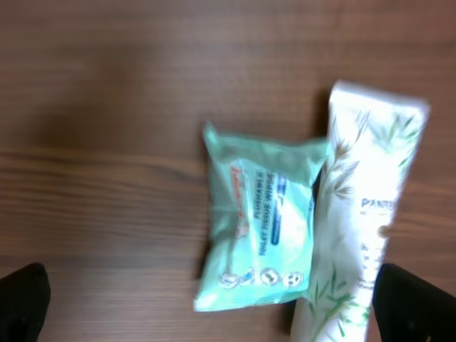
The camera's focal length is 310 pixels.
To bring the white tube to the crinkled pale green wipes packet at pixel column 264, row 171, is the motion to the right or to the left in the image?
left

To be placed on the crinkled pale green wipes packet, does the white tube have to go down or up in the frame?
down

